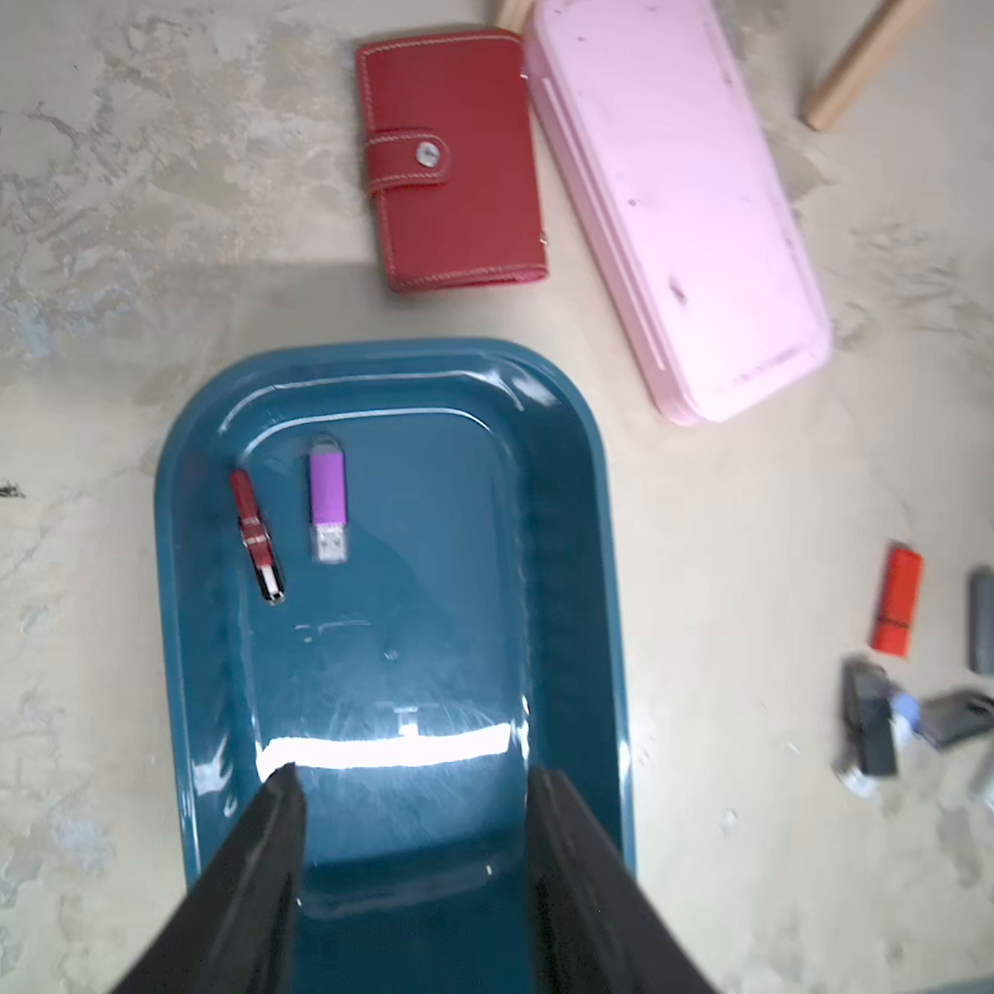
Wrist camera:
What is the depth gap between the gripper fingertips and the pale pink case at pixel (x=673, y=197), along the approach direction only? 21.0 centimeters more.
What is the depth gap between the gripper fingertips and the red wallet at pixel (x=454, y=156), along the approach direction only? 21.5 centimeters more.
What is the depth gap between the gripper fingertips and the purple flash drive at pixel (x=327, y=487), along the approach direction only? 15.6 centimeters more.
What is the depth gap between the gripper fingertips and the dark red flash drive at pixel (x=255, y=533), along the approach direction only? 13.7 centimeters more.
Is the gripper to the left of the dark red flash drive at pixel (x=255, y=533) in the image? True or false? false
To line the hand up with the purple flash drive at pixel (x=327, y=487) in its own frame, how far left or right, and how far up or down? Aligning the claw with the purple flash drive at pixel (x=327, y=487) in the gripper frame takes 4.3 centimeters to the left and 2.4 centimeters down.
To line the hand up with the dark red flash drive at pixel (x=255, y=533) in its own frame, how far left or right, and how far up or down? Move the gripper 7.1 centimeters to the left and 3.4 centimeters down.
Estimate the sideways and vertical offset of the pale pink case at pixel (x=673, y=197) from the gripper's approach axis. To center the pale pink case at pixel (x=673, y=197) on the tool axis, the gripper moves 10.9 centimeters to the right and 8.3 centimeters up.
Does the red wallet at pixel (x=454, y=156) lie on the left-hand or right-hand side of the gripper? Right, that's it.
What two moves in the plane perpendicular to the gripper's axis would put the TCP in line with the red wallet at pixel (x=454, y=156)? To line the gripper up with the red wallet at pixel (x=454, y=156) in its own frame, it should move 1.3 centimeters to the right and 9.8 centimeters up.
